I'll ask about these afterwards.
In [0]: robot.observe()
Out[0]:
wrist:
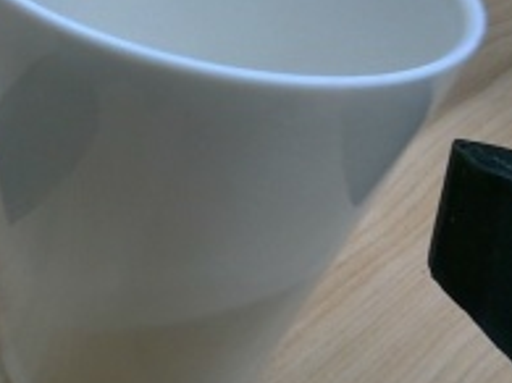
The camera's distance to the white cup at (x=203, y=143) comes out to 2.5 inches.
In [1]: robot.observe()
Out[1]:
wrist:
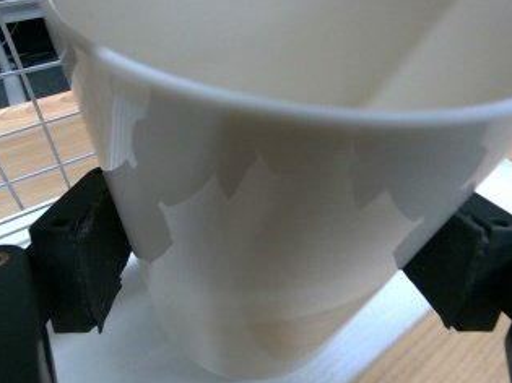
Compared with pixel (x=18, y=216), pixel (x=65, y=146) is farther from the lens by 2.7 inches.
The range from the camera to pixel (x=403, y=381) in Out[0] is 6.5 inches.
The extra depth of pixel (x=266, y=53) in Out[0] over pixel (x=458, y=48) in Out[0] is 1.9 inches.
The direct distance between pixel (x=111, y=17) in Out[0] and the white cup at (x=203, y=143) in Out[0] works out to 2.6 inches.
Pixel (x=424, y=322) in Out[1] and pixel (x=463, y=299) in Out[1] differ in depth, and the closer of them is pixel (x=463, y=299) in Out[1].
